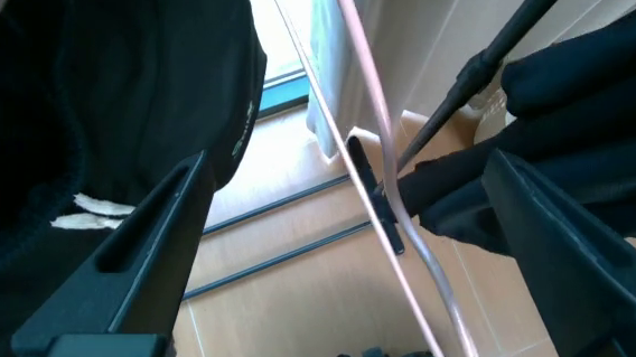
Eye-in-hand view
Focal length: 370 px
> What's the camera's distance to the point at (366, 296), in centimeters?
approximately 111.3 cm
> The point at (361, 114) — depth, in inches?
approximately 42.6 in
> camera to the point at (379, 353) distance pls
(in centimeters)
approximately 106.1 cm
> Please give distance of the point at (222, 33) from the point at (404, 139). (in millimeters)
approximately 914 mm
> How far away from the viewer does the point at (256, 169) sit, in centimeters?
approximately 119.5 cm
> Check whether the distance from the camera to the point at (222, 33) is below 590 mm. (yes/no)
yes
